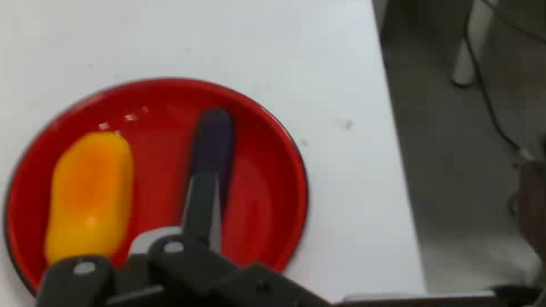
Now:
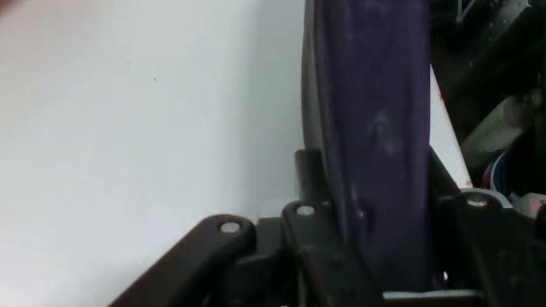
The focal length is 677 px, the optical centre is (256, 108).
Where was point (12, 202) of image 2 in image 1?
out of view
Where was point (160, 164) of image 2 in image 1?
out of view
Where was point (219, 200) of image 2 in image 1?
out of view
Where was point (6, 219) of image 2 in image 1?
out of view
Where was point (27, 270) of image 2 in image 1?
out of view
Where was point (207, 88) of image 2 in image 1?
out of view
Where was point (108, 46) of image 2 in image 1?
out of view
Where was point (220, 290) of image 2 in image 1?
out of view
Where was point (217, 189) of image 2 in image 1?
out of view
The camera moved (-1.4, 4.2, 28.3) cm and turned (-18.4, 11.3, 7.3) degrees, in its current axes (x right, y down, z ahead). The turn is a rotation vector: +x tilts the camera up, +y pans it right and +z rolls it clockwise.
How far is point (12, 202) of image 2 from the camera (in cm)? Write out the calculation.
In image 1: out of view, so can't triangulate
Depth by eye ~ 21.3 cm
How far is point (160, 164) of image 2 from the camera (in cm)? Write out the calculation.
In image 1: out of view, so can't triangulate
Depth by eye ~ 22.4 cm
